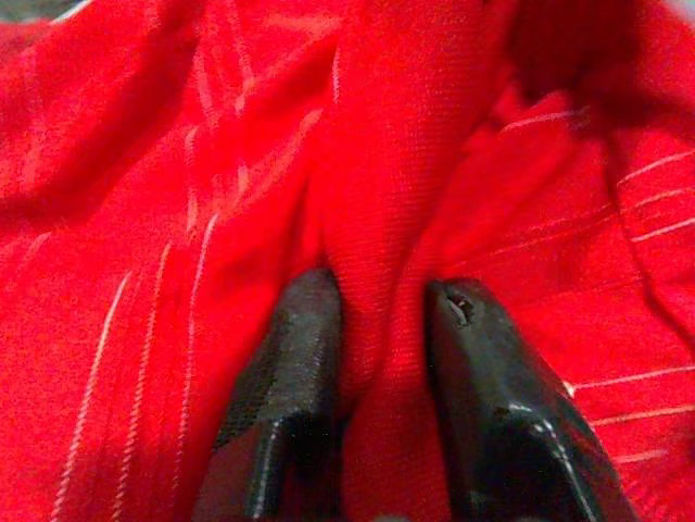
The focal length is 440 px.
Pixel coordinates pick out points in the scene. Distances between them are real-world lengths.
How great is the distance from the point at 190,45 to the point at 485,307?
113 millimetres

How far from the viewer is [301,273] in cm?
8.6

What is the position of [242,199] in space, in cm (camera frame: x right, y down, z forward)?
(-2.5, -1.4, 10.0)

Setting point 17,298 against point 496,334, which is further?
point 17,298

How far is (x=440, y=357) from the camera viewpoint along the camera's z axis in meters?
0.075

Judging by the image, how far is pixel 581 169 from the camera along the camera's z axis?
0.107 m

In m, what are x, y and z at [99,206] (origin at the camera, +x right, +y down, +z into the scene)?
(-0.065, -0.014, 0.113)

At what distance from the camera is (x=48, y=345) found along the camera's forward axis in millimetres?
83

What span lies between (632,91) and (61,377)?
0.135m

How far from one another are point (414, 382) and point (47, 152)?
10.6 centimetres

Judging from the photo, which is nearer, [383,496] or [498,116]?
[383,496]

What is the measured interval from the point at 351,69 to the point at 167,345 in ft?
0.212

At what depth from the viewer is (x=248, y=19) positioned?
0.402 ft

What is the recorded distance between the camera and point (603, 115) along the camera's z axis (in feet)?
0.355

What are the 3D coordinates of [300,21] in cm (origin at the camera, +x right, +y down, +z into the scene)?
(-1.4, -6.4, 11.7)

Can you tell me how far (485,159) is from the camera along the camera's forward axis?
0.356ft

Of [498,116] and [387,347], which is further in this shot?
[498,116]

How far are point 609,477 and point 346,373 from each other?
42 mm

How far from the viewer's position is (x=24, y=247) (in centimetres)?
10.5

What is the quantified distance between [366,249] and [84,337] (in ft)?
0.185

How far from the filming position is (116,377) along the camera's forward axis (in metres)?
0.077
